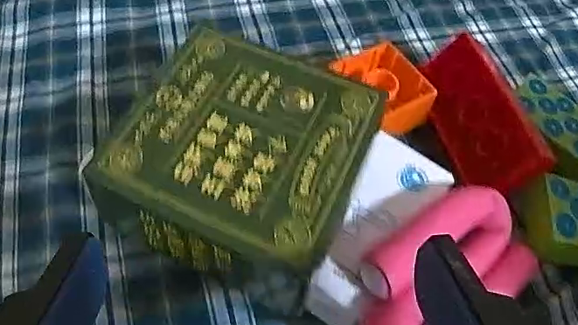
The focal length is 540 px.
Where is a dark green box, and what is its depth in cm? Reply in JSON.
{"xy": [238, 162], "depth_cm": 13.9}
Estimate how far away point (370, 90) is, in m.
0.157
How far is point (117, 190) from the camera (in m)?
0.134
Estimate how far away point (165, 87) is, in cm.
15.5
